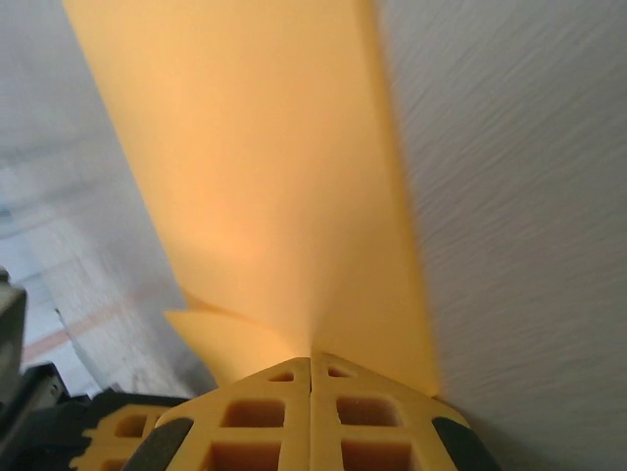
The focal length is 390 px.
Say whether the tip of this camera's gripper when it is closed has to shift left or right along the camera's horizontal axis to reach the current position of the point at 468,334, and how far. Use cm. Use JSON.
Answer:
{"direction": "right", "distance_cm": 2.3}

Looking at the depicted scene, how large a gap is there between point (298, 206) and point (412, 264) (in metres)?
0.025

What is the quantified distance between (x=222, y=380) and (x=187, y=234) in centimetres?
6.3

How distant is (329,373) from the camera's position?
0.269 ft

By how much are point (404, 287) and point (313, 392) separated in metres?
0.027

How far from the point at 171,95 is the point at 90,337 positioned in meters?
0.415

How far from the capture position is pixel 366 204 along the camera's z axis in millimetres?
61

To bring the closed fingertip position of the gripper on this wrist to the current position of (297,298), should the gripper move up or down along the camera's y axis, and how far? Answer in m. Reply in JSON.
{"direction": "up", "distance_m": 0.019}

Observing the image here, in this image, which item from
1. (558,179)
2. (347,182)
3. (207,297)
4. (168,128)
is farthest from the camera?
(207,297)

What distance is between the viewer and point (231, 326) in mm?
119

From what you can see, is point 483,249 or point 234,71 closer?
point 483,249

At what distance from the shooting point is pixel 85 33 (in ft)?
0.365

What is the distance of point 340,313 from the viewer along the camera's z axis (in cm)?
7.8

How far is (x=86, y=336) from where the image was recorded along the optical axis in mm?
452

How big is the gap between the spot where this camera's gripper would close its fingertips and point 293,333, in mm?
11

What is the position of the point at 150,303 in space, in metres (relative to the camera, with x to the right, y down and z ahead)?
(-0.076, 0.033, 0.183)

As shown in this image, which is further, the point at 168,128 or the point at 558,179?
the point at 168,128

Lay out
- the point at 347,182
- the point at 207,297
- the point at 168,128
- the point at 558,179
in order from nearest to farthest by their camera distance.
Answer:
the point at 558,179 < the point at 347,182 < the point at 168,128 < the point at 207,297

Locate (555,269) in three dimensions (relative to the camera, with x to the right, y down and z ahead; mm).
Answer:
(29, 4, 45)

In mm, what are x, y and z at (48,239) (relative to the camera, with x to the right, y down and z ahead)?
(-240, 6, 350)

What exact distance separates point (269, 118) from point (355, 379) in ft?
0.175

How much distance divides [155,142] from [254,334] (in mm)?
60

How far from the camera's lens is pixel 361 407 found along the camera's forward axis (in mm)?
72

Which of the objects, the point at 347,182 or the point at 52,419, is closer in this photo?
the point at 347,182

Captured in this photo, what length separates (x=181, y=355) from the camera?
180mm

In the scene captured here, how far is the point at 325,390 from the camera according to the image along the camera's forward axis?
73 millimetres

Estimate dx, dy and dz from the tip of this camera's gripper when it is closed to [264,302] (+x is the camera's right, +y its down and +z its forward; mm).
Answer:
(-13, -16, 5)
